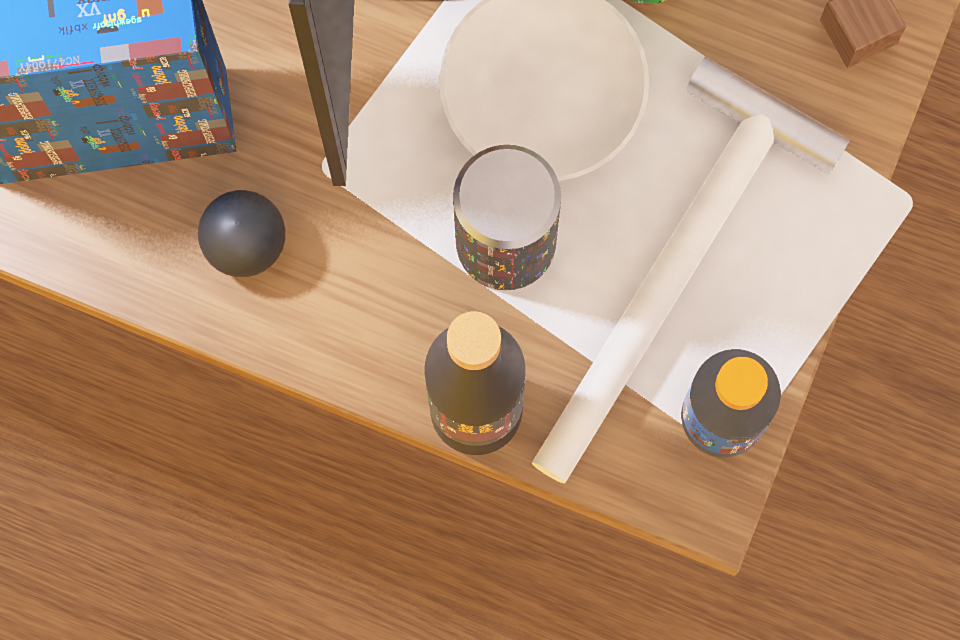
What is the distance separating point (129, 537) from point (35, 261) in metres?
0.616

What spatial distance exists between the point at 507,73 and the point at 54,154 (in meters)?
0.303

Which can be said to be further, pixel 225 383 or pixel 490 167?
pixel 225 383

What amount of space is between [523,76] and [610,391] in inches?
8.84

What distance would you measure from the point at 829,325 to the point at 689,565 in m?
0.615

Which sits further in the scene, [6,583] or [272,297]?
[6,583]

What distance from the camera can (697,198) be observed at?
1.550m

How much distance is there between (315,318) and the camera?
5.104ft

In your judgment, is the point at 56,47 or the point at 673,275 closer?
the point at 56,47

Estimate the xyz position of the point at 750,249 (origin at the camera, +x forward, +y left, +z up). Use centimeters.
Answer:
(156.3, -17.8, 4.6)

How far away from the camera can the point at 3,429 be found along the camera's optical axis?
2.155 metres

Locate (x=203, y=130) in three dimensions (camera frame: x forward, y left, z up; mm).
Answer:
(1523, 177, 122)

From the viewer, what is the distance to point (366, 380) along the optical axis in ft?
5.075

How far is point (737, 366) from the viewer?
1423mm

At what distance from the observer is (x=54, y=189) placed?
5.167 ft

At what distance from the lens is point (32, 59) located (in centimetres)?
137.4

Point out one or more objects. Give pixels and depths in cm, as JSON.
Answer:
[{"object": "can", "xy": [506, 216], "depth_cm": 144.2}, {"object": "bottle", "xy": [475, 384], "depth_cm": 136.7}]

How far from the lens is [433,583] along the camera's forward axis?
212.4cm
